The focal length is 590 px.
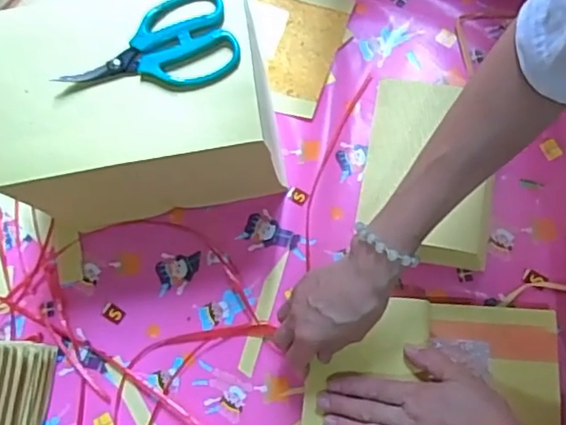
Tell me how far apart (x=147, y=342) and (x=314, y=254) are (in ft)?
0.621

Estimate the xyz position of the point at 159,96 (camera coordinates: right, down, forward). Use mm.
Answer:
(-103, -97, 501)

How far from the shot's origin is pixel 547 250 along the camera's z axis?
1.922 feet

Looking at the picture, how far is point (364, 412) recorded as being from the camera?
1.694 feet

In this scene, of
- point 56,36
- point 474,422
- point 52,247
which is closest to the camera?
point 474,422

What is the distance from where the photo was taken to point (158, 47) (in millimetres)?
505

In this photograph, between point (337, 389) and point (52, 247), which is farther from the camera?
point (52, 247)

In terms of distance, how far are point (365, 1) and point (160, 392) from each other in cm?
48.2

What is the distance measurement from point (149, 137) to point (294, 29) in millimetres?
272

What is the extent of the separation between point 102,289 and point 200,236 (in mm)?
114

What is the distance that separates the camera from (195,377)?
0.592m

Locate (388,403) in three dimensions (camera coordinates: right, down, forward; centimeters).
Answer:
(9.2, 16.6, 51.0)

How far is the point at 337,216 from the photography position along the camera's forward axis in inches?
24.51

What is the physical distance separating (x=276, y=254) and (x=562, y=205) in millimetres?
301

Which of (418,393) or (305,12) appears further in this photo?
(305,12)

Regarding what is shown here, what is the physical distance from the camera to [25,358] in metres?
0.563

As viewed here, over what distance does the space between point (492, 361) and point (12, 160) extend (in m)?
0.458

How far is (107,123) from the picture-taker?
501 mm

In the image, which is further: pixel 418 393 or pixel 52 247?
pixel 52 247

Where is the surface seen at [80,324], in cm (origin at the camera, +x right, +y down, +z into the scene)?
(-20.5, 11.4, 62.0)

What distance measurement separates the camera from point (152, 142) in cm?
49.2

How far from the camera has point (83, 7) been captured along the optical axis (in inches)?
20.79

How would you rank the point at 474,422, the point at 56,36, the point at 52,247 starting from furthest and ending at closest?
the point at 52,247 → the point at 56,36 → the point at 474,422
